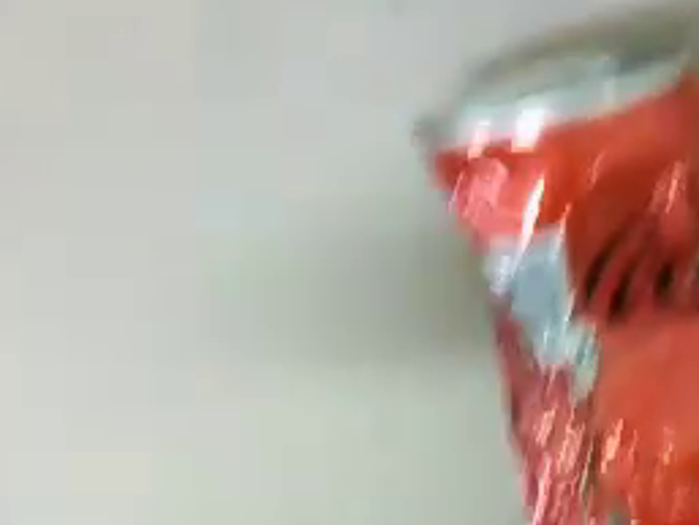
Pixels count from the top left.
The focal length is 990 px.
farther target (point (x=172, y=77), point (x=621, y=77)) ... point (x=172, y=77)
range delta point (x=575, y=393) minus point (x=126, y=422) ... -0.089 metres
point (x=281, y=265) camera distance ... 0.225 metres
